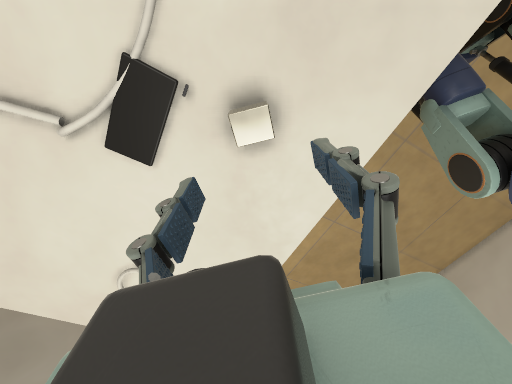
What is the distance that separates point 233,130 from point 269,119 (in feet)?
0.179

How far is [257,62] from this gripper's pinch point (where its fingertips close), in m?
0.218

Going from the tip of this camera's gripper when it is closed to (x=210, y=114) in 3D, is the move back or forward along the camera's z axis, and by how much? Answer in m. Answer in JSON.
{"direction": "forward", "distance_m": 0.166}

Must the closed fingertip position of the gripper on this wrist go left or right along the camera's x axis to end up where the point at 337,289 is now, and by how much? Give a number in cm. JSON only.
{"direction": "right", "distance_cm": 1.9}

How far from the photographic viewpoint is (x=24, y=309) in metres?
0.570

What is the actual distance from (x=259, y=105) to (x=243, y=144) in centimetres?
6.0

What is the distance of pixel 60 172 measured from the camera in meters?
0.379

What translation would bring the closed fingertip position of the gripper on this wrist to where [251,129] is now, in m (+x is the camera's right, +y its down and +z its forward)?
(-0.006, -0.082, 0.145)

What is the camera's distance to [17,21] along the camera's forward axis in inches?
10.82

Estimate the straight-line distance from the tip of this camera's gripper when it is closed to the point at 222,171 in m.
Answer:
0.225

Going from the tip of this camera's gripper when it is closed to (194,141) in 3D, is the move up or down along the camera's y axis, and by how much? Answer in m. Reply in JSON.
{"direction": "up", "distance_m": 0.074}

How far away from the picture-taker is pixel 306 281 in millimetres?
1687

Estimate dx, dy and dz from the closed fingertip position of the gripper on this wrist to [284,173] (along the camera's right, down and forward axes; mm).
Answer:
(53, -24, 221)

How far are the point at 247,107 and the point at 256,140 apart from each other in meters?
0.049

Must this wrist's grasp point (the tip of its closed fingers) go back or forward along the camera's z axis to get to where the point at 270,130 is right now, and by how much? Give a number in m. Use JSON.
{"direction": "forward", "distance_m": 0.147}

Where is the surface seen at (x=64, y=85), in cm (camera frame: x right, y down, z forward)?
(-27.6, -15.4, 31.2)

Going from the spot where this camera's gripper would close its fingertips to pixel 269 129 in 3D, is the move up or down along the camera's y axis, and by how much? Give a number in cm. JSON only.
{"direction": "up", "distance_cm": 8.2}

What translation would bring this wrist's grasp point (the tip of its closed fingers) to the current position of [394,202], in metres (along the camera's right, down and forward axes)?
(0.066, 0.015, -0.070)

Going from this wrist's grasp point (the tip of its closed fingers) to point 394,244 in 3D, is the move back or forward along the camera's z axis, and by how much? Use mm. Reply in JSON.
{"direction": "back", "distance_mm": 92}

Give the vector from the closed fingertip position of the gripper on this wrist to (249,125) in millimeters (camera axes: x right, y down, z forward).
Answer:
(-9, -87, 142)
